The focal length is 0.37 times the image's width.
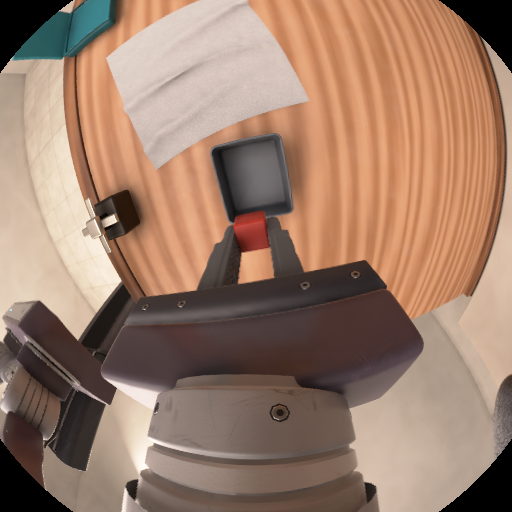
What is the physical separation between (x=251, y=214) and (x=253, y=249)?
0.106 ft

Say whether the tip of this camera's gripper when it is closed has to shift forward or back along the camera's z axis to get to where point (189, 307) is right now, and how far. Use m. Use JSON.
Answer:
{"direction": "back", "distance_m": 0.113}

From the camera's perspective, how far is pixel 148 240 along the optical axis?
361 millimetres

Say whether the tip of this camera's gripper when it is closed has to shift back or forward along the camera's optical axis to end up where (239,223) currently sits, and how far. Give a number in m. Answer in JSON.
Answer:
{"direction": "back", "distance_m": 0.029}

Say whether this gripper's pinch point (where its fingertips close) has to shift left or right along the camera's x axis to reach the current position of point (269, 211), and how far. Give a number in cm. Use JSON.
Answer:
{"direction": "right", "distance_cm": 2.3}

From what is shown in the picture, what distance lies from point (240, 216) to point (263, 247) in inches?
1.42

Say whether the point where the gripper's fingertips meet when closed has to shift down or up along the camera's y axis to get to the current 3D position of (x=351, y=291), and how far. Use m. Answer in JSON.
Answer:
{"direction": "down", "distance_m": 0.036}

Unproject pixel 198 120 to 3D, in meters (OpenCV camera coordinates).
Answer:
(-0.096, -0.226, 0.250)

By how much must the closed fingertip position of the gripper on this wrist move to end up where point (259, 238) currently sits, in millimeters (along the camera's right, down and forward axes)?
(5, 9, -25)

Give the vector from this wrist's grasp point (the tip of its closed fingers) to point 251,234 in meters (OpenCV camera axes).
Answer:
(-0.002, 0.005, -0.027)

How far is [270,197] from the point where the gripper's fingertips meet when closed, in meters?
0.15

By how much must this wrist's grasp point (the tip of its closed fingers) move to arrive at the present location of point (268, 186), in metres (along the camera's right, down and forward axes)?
(0.023, -0.094, 0.122)

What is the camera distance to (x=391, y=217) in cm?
33.1

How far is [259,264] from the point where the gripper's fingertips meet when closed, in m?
0.21

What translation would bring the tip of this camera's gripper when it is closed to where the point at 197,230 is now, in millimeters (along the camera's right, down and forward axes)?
(-111, -26, 167)

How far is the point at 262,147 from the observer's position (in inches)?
10.75

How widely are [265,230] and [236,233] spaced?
0.02m

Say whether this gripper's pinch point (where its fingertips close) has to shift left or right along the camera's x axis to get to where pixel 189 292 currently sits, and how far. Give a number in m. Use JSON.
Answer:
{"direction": "left", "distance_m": 0.028}

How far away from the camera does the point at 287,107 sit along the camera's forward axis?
24.1cm

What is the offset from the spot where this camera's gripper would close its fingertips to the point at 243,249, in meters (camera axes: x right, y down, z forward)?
(-0.009, 0.018, -0.019)
